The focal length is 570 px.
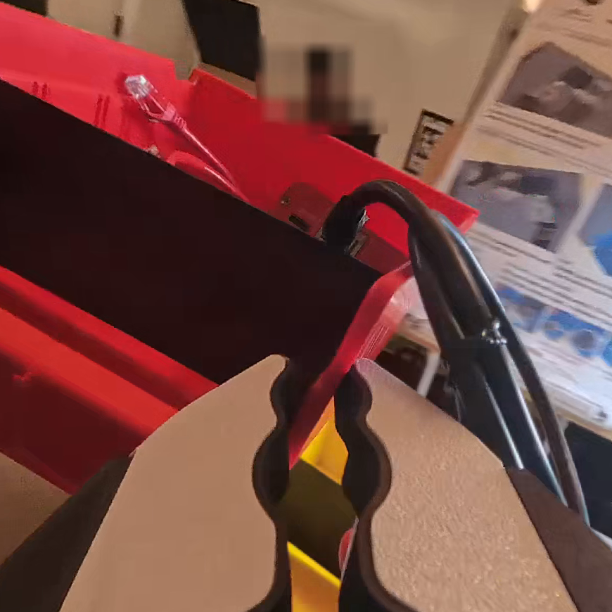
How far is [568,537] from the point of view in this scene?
7.5cm

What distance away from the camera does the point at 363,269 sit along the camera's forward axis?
19.4 centimetres

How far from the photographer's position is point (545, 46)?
618mm

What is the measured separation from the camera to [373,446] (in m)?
0.10

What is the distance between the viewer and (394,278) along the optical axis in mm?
137

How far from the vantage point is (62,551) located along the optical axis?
0.07 meters

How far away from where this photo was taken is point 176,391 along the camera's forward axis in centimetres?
21.5
